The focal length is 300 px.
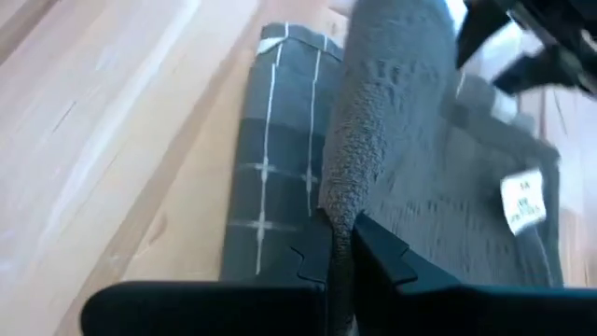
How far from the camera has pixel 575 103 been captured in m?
0.349

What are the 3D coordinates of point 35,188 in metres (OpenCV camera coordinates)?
(-0.146, 0.009, 0.164)

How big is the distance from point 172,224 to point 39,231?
0.215ft

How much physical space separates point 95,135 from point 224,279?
0.384 ft

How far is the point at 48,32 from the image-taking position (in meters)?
0.193

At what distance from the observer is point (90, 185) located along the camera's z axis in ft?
0.568

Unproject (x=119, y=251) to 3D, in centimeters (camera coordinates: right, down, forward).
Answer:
(-10.1, 4.5, 16.7)

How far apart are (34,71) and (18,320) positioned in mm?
141

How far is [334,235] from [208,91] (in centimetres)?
16.7

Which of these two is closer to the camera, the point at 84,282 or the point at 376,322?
the point at 376,322

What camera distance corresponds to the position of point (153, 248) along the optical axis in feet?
0.566

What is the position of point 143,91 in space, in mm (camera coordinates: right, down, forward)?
(-105, -54, 200)

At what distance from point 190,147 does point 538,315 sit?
0.194m

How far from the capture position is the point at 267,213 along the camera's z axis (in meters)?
0.189

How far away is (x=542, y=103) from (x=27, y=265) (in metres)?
0.460

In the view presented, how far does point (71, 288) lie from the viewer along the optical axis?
0.155 metres

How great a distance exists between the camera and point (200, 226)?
0.184 metres

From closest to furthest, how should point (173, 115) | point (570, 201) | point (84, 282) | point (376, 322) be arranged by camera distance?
point (376, 322) < point (84, 282) < point (173, 115) < point (570, 201)

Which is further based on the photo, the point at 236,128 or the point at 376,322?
the point at 236,128

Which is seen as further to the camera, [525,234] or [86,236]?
[525,234]

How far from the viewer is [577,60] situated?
0.229 m

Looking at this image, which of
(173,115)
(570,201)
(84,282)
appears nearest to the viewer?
(84,282)

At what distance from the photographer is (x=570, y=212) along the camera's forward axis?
0.288 m
